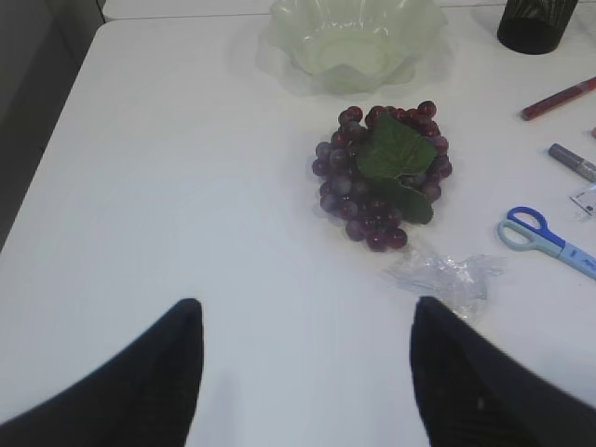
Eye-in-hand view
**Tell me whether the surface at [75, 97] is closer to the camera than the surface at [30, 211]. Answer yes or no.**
no

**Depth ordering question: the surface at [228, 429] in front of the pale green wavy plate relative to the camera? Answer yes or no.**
yes

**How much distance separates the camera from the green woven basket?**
This photo doesn't show any green woven basket.

